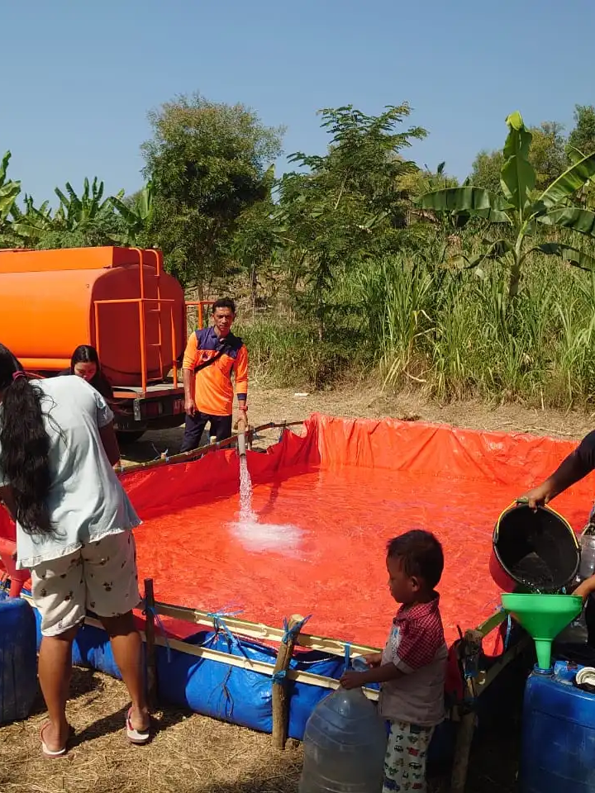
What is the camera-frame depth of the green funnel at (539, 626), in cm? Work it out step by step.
Edge pixels: (501, 604), (582, 604)
Actual span across the line of sight ≈ 29.7 cm
Span in the image = 582 - 501 = 81 px
Focal length ≈ 800 px
Distance = focal length · actual span / span in the image = 800 · 29.7 / 81 = 293.3 cm
